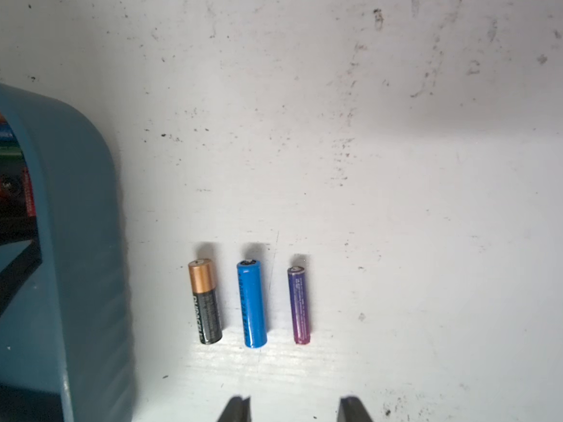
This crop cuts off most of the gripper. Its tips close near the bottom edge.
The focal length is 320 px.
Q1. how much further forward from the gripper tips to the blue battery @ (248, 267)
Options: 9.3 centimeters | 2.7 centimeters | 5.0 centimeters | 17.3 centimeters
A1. 9.3 centimeters

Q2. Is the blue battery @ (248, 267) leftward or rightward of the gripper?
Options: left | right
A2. left

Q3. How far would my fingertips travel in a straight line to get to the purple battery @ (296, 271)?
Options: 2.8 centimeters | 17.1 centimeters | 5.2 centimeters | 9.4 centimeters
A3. 9.4 centimeters

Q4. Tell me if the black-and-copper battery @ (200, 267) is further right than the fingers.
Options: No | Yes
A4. No

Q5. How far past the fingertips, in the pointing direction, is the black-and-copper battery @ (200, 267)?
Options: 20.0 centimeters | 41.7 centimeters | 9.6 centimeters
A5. 9.6 centimeters

